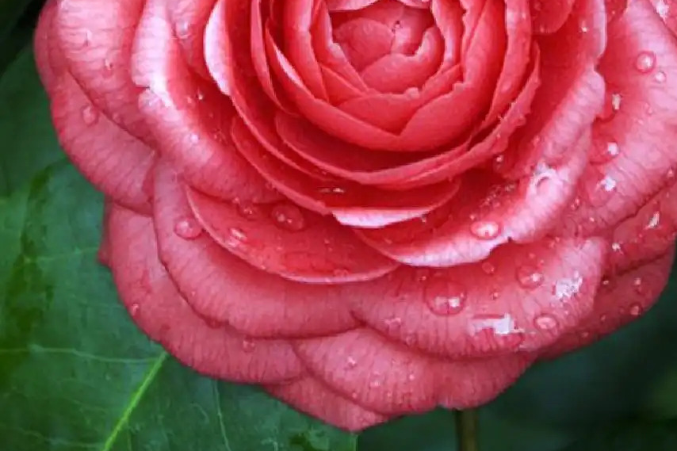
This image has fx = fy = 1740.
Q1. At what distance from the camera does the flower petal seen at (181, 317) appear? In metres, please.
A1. Around 0.235 metres.

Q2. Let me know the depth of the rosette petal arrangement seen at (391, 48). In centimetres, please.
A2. Around 21.4 centimetres.

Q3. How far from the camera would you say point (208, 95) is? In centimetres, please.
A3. Roughly 21.4 centimetres from the viewpoint.

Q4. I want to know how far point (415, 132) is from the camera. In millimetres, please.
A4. 207 millimetres or so.

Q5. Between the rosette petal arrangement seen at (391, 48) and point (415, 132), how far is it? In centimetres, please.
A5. Just about 1.3 centimetres.

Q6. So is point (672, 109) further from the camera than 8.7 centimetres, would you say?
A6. Yes.

